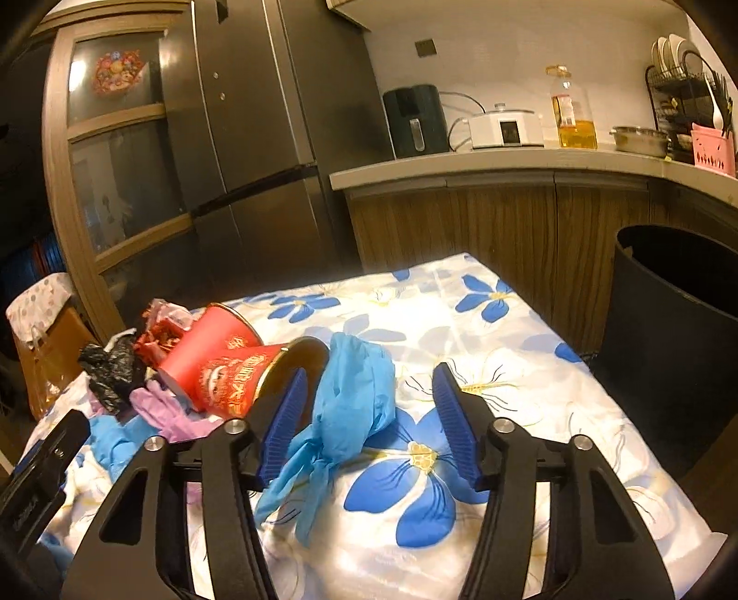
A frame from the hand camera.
- Tell me the distance from the camera to the spot at pixel (508, 412).
- About 160 mm.
- closest to cam between the spot at pixel (213, 166) and the spot at pixel (491, 433)?
- The spot at pixel (491, 433).
- Work out whether the spot at pixel (518, 303) or the spot at pixel (243, 256) is the more distant one.
- The spot at pixel (243, 256).
- Judging from the image, how far is the spot at pixel (281, 276) from the spot at pixel (513, 292)?
- About 808 mm.
- Ranking the spot at pixel (281, 276) and the spot at pixel (513, 292) by distance from the camera, which comes out farther?
- The spot at pixel (281, 276).
- how far apart the spot at pixel (243, 256) and the spot at pixel (518, 303)
- About 966 mm.
